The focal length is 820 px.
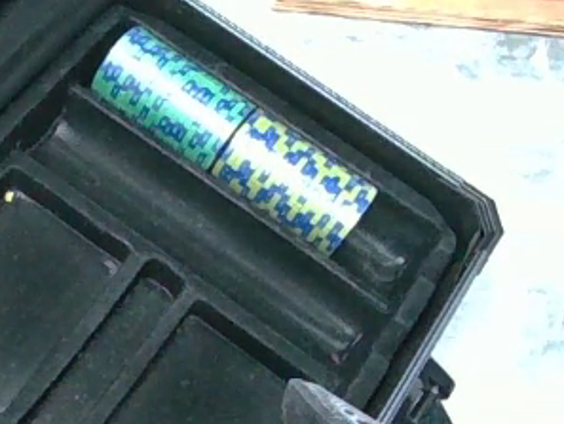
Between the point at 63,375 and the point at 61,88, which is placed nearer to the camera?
the point at 63,375

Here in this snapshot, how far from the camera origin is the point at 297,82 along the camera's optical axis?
40.0 centimetres

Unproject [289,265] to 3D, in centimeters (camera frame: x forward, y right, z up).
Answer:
(38.6, 0.2, -2.5)

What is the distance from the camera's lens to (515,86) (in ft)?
1.669

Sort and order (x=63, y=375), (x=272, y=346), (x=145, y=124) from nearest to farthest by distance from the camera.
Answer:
(x=63, y=375), (x=272, y=346), (x=145, y=124)

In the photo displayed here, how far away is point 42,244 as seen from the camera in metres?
0.364

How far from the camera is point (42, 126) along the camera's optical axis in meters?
0.377

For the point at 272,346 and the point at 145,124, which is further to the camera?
the point at 145,124

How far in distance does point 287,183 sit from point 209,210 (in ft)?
0.125

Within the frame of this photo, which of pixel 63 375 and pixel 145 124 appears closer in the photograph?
pixel 63 375

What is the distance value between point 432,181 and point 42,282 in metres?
0.183

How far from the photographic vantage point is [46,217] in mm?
370

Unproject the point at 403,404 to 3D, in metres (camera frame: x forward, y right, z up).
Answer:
(0.350, 0.049, -0.079)

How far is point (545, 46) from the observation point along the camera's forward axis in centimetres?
53.0

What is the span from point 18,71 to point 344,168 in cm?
15.3

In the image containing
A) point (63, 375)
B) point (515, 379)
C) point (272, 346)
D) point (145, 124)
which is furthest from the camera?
point (515, 379)

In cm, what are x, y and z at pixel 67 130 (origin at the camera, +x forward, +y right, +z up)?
(39.0, -10.3, 4.0)

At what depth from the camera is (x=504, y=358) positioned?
426 millimetres

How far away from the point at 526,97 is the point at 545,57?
0.034 meters

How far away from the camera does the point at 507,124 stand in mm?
494

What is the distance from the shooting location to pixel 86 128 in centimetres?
38.9

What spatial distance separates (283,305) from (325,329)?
0.071ft

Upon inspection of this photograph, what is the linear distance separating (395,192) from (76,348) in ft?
0.542
